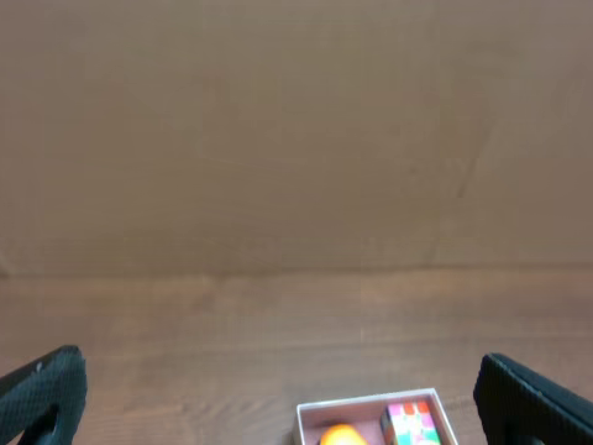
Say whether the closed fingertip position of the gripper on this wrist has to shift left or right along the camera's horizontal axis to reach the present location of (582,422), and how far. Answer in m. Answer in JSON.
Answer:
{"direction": "right", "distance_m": 0.050}

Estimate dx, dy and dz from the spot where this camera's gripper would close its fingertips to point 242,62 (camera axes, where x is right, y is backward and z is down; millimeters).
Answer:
(-63, -401, -233)

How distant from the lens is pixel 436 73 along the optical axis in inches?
21.07

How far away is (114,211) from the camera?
644 millimetres

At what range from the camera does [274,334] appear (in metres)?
0.697

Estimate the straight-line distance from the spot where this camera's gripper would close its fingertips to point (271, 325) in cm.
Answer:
63.2

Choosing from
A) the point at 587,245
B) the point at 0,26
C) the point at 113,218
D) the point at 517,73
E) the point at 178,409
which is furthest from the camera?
the point at 587,245

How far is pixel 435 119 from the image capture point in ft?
1.916

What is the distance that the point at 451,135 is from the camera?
1.989 ft

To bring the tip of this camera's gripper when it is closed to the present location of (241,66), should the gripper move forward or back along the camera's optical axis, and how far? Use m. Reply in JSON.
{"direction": "forward", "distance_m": 0.405}

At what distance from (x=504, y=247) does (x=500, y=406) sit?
2.656ft

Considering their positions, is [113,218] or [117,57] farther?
[113,218]

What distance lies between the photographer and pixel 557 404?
0.230ft

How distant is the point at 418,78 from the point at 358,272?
1.317ft

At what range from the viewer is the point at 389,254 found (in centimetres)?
78.4

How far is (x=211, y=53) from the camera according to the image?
19.11 inches

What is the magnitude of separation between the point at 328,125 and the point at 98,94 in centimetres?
30.8

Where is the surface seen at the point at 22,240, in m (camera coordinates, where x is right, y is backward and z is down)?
(-0.473, -0.672, 0.031)

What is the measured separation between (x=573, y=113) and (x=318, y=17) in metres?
0.413

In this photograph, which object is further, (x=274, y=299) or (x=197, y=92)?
(x=274, y=299)

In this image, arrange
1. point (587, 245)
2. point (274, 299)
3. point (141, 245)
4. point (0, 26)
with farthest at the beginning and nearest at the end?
1. point (587, 245)
2. point (274, 299)
3. point (141, 245)
4. point (0, 26)

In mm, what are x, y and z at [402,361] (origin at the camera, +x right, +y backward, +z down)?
(176, -675, 233)

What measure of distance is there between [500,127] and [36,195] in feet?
2.357

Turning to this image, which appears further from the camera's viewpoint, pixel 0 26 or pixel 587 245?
pixel 587 245

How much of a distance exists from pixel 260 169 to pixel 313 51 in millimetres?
192

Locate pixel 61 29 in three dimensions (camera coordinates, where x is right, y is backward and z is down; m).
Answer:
(-0.270, -0.448, -0.222)

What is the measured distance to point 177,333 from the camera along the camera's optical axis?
2.239 ft
